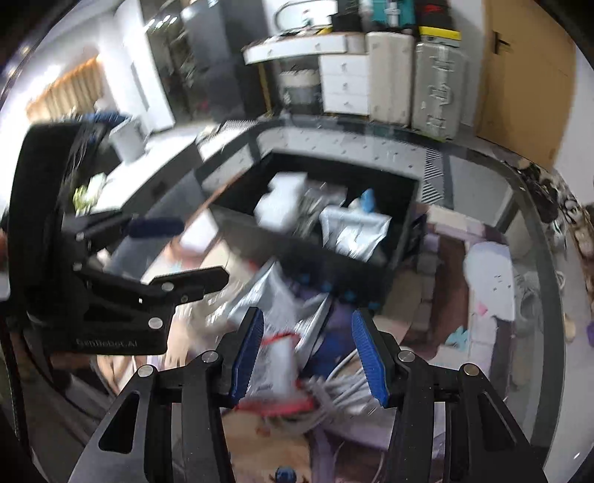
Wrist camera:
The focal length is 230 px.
quick q: the point at (x=260, y=113) farther from cam than the point at (x=466, y=219)? Answer yes or no.
Yes
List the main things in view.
Robot arm, gripper, black box, packets, cable, glass table, suitcases, drawers, door, shoes
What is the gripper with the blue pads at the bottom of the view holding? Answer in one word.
Nothing
So how far away from us is the point at (x=163, y=114) in this picture?
211.6 centimetres, roughly.
Which object lies further away from the lens, the red-trimmed white packet at (x=278, y=360) or the point at (x=434, y=288)?
The point at (x=434, y=288) is the more distant one.
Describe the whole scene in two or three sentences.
A glass-topped table with a dark rim holds a black open box of packets, with more shiny packets and a bundle of pale cable in front of it. A black robot arm reaches in from the left, and black gripper jaws with blue pads show at the bottom. Behind the table are suitcases, a white set of drawers and a wooden door, with shoes along the right side.
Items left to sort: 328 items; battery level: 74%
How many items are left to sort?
328 items
